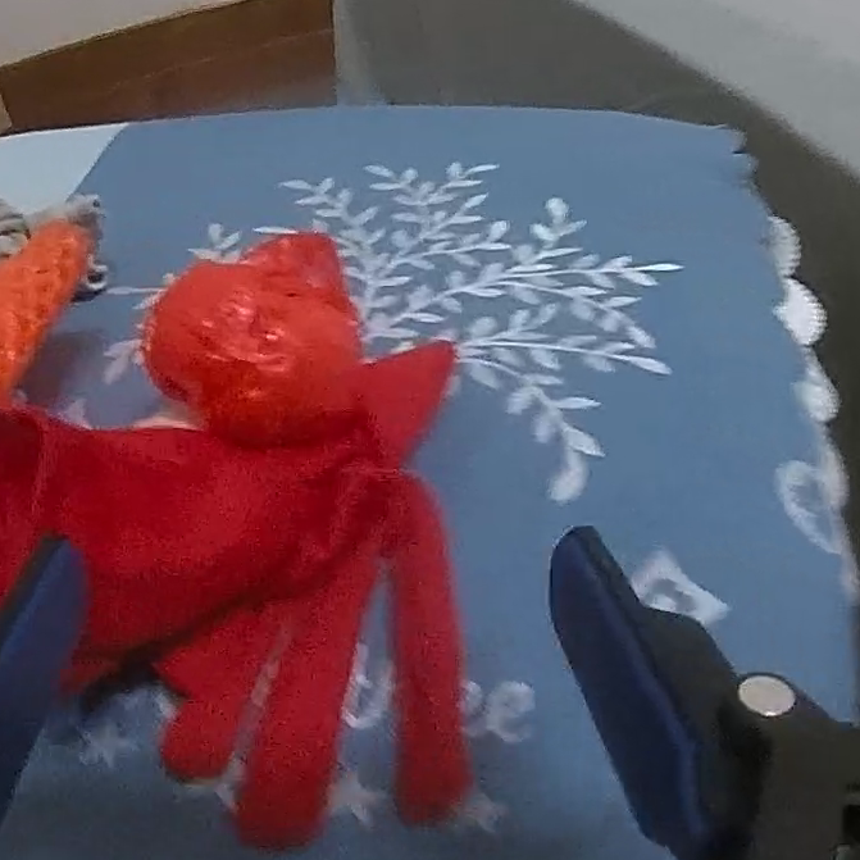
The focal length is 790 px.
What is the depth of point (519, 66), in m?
0.943
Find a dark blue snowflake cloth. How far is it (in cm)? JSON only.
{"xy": [574, 281], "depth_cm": 27.3}
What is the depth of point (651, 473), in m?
0.202
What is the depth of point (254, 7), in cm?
205.2
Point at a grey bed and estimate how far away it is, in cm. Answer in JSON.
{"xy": [831, 37], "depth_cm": 54.5}
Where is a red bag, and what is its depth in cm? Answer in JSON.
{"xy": [251, 340], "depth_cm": 18.2}
